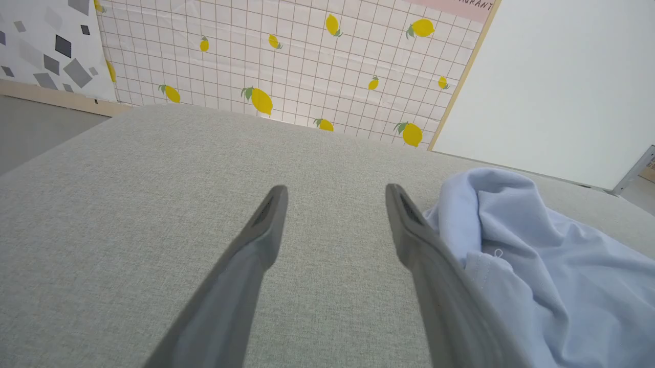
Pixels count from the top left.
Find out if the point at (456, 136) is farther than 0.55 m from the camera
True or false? True
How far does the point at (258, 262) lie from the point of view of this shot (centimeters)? Maybe 7.6 cm.
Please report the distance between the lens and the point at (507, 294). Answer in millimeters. The point at (507, 294) sits about 166 mm away.
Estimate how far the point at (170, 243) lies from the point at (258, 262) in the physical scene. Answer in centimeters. 16.7 cm
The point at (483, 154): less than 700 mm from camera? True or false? False
